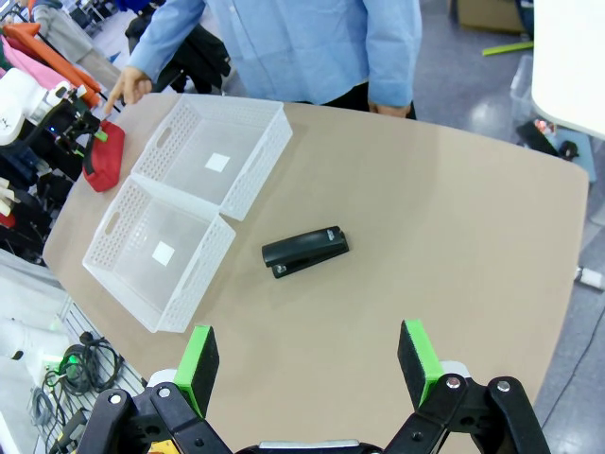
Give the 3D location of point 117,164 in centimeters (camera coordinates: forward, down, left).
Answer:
(80.0, -18.4, 48.9)

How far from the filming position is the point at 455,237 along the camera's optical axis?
1.430 ft

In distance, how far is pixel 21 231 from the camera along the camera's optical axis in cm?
208.6

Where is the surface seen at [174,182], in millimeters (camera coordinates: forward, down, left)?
(690, -111, 274)

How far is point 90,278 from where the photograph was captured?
2.261 feet

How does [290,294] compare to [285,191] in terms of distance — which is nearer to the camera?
[290,294]

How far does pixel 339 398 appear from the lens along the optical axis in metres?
0.410

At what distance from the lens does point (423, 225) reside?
460mm

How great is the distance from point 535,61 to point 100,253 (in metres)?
0.962

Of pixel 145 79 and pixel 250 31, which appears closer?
pixel 250 31

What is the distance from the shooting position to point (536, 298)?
0.363 m

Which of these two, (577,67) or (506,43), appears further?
(506,43)

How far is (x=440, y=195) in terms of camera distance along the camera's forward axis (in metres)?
0.467

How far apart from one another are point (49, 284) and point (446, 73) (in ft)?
9.360

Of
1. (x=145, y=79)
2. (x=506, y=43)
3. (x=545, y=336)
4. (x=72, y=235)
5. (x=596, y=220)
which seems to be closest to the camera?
(x=545, y=336)

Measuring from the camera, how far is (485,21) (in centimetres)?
161.0

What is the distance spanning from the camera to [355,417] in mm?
392

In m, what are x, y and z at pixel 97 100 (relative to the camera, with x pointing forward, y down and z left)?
(1.636, -0.774, 1.194)

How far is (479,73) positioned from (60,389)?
2.318 meters

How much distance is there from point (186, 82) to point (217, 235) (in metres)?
2.439

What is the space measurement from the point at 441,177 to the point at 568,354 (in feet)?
3.496

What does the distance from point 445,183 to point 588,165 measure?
0.789 meters

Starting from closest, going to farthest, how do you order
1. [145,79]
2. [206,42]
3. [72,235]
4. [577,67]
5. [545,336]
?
1. [545,336]
2. [577,67]
3. [145,79]
4. [72,235]
5. [206,42]
